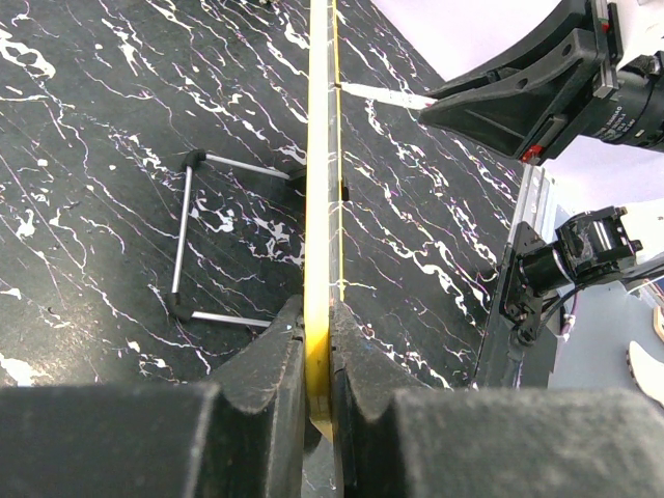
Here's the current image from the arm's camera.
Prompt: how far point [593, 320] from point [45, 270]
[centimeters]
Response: About 76.4 cm.

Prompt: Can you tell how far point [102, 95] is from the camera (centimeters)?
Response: About 37.6 cm.

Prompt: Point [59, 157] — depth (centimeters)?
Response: About 33.5 cm.

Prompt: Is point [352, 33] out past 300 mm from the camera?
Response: Yep.

